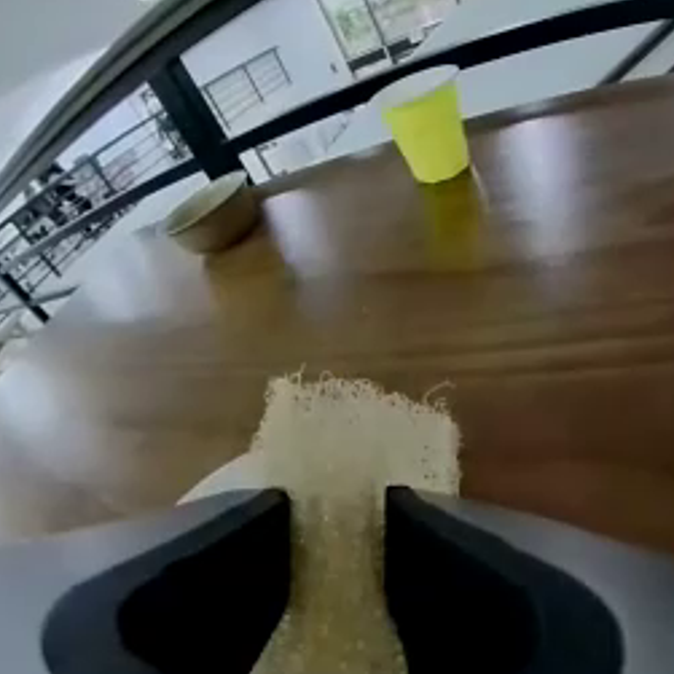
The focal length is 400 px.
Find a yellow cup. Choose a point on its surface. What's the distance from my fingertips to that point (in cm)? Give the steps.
Where the fingertips would meet: at (308, 478), depth: about 10.7 cm
Yellow cup: at (420, 106), depth: about 28.2 cm
Forward = object depth - fingertip depth = 28.2 - 10.7 = 17.5 cm
Right of the fingertips: about 7.1 cm
Down from the fingertips: about -18.8 cm
Distance = sqrt(forward^2 + right^2 + down^2) = sqrt(17.5^2 + 7.1^2 + (-18.8)^2) = 26.6 cm
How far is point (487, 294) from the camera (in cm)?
21.2
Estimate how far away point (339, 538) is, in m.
0.103
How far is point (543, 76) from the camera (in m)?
1.620
